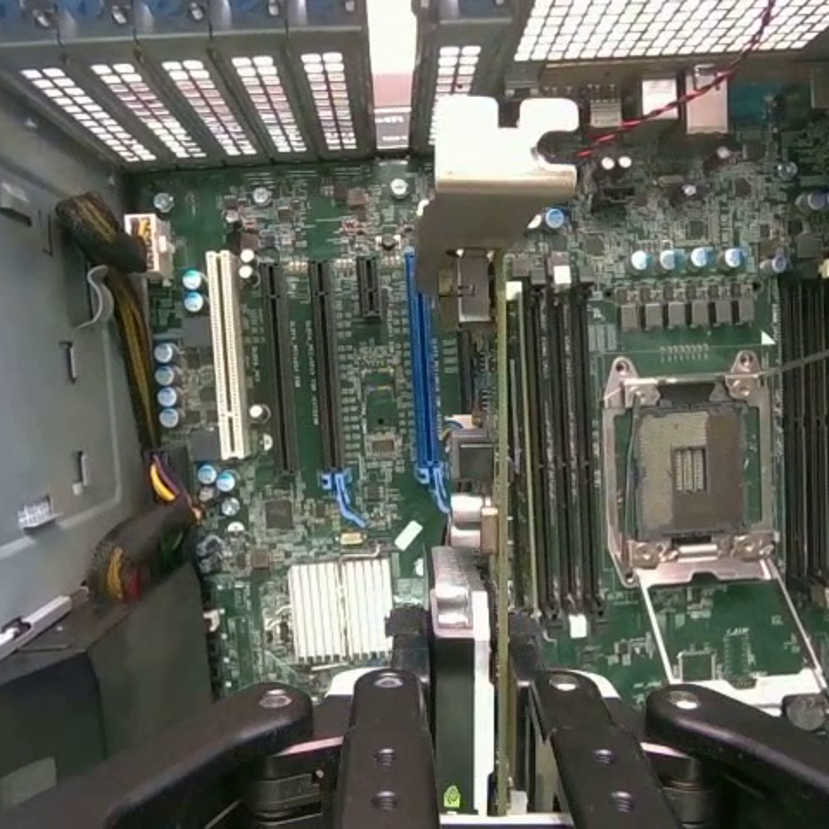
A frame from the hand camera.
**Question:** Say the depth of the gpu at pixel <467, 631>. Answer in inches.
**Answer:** Measured from the camera, the gpu at pixel <467, 631> is 5.1 inches away.

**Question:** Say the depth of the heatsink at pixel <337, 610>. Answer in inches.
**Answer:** Measured from the camera, the heatsink at pixel <337, 610> is 11.7 inches away.

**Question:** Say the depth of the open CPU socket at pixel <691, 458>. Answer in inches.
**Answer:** Measured from the camera, the open CPU socket at pixel <691, 458> is 11.9 inches away.

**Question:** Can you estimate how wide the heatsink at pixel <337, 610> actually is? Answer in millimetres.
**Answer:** The estimated width of the heatsink at pixel <337, 610> is 44 millimetres.

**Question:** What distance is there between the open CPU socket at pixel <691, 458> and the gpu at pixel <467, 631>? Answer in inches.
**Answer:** A string stretched from the open CPU socket at pixel <691, 458> to the gpu at pixel <467, 631> would measure 8.1 inches.

